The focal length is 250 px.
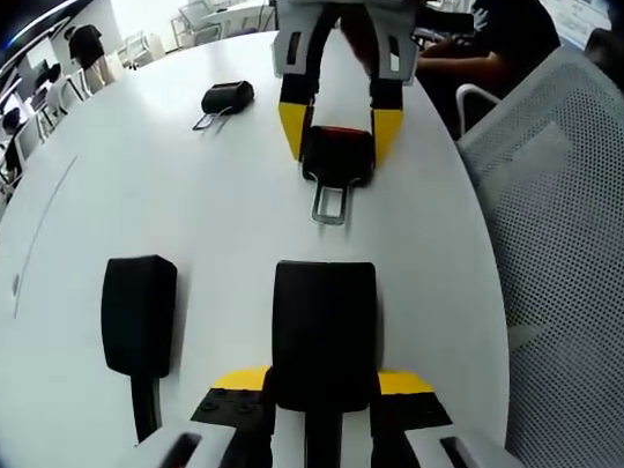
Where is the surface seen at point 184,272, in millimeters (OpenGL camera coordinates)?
(-84, -24, -144)

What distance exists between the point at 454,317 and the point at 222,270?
0.15 m

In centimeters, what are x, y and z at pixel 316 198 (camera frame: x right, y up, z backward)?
(0.3, 2.4, -16.5)

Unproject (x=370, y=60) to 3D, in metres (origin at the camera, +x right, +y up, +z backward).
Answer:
(0.043, 0.134, -0.150)

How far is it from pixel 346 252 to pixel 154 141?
241 millimetres

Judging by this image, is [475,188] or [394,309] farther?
[475,188]

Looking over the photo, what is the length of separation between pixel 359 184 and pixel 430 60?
0.64 metres

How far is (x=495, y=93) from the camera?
1.457 ft

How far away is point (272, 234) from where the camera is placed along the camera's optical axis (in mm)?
156

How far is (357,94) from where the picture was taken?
0.24m

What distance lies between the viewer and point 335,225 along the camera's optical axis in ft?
0.52

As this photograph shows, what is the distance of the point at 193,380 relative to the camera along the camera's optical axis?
110 millimetres

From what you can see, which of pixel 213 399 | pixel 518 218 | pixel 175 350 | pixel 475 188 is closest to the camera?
pixel 213 399

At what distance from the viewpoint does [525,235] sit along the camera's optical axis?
0.14 m

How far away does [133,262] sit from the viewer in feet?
0.38

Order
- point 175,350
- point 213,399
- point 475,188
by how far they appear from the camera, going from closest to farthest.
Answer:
point 213,399, point 175,350, point 475,188

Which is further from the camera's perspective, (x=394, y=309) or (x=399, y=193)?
(x=399, y=193)

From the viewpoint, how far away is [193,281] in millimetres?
140

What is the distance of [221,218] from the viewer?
163mm

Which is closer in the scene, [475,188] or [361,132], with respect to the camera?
[361,132]

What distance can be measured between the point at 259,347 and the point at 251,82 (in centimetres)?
30.4

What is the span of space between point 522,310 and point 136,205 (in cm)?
32.8

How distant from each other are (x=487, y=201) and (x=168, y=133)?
0.33 meters
